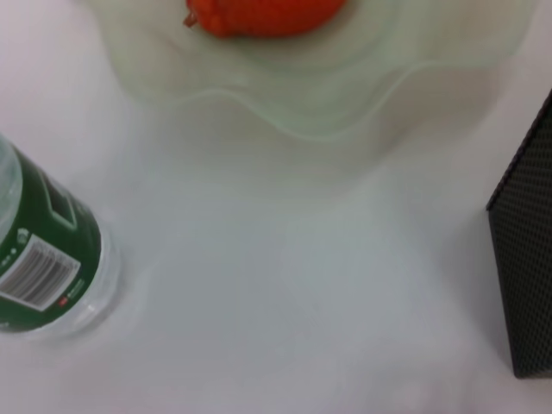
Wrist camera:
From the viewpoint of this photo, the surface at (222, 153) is 0.25 metres away.
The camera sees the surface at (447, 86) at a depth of 0.25 metres.
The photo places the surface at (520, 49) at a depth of 0.25 metres.
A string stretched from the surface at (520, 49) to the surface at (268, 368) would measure 0.19 metres.
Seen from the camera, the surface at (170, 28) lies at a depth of 0.27 metres.
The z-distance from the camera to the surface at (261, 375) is 0.20 metres.
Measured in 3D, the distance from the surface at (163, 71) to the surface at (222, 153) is 0.06 metres.
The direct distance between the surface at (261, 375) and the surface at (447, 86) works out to 0.15 metres.
